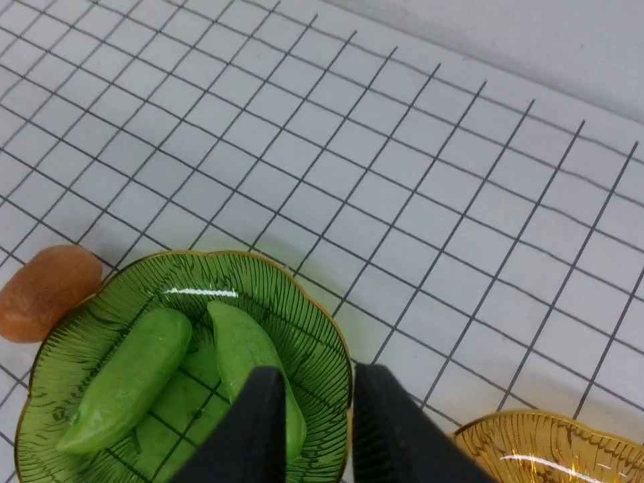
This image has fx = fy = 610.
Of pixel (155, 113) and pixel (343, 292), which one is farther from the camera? Pixel (155, 113).
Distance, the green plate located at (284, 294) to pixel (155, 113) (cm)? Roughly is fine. About 26 cm.
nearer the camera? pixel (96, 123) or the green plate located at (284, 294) The green plate located at (284, 294).
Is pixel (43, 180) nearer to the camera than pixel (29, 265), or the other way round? Pixel (29, 265).
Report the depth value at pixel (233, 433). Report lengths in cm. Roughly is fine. About 9 cm.
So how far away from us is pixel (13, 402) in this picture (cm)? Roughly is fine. About 49 cm.
